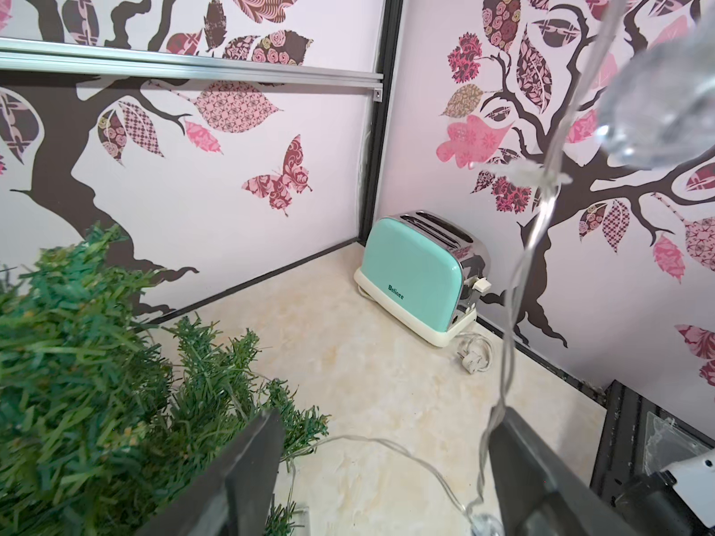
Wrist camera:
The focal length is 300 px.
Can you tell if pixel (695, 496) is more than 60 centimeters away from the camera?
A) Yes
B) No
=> B
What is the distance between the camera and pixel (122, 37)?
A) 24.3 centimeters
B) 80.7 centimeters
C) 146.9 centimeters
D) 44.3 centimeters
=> D
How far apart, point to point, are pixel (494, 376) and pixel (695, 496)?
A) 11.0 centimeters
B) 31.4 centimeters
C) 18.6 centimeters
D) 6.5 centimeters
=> B
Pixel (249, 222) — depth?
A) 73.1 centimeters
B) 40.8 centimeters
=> A
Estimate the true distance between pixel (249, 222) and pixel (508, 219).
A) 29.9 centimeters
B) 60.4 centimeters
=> B
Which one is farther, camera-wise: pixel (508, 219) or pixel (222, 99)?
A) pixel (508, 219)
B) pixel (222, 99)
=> A
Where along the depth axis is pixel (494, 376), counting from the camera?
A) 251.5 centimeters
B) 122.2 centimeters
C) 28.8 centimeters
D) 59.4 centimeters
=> D
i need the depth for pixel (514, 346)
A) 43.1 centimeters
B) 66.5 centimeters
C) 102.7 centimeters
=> B
